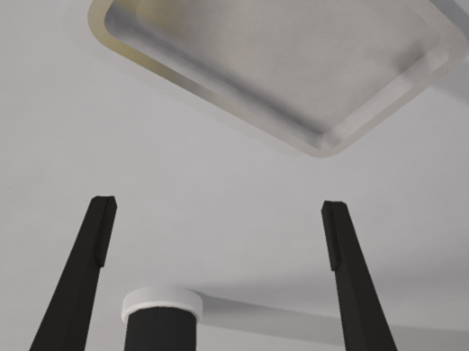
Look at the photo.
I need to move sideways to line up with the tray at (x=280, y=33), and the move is 0.029 m to the right.
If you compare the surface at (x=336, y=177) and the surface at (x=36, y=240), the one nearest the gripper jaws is the surface at (x=336, y=177).
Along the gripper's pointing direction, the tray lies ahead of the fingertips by 0.130 m.
